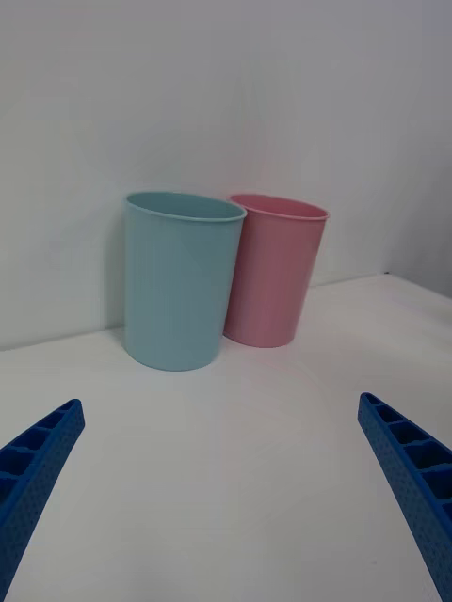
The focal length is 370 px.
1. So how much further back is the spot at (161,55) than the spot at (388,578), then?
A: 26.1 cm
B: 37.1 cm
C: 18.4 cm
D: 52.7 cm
C
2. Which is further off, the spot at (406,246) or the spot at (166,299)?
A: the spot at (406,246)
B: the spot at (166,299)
A
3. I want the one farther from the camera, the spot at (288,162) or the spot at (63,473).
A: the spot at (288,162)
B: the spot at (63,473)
A
